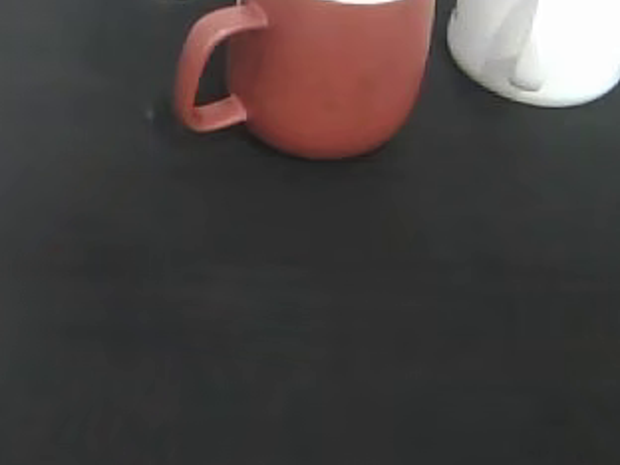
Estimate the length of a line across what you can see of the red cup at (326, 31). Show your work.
Actual size ≈ 8.7 cm
Edges: (231, 8), (425, 56)
Size in pixels = sqrt((425 - 231)^2 + (56 - 8)^2) = 200 px
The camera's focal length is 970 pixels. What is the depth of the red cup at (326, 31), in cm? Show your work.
Distance = focal length * actual size / size in pixels = 970 * 8.7 / 200 = 42.2 cm
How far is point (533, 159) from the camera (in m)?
0.454
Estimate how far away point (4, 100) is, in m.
0.460
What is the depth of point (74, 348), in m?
0.362
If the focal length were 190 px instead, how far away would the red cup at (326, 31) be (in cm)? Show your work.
Distance = focal length * actual size / size in pixels = 190 * 8.7 / 200 = 8.3 cm
